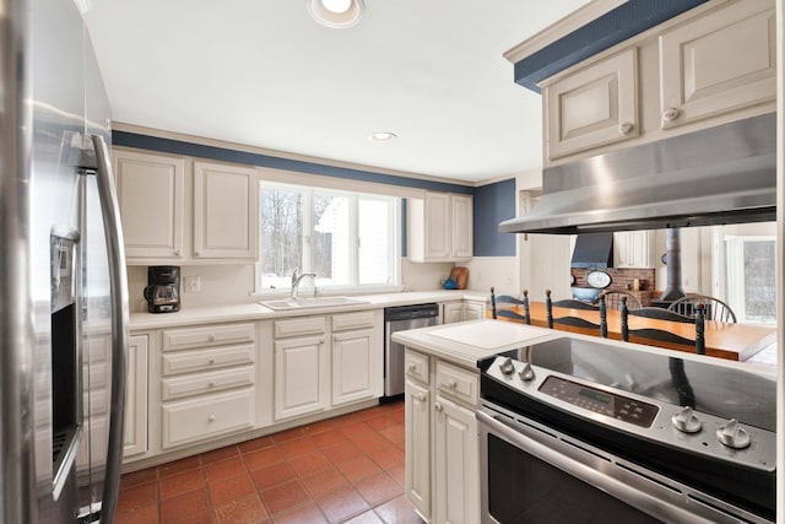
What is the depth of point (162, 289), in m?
2.65
